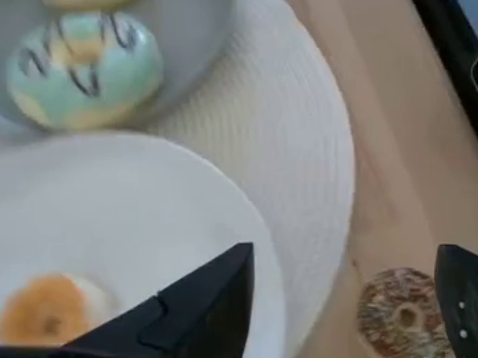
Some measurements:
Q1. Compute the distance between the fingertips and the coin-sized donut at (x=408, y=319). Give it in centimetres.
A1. 12.9

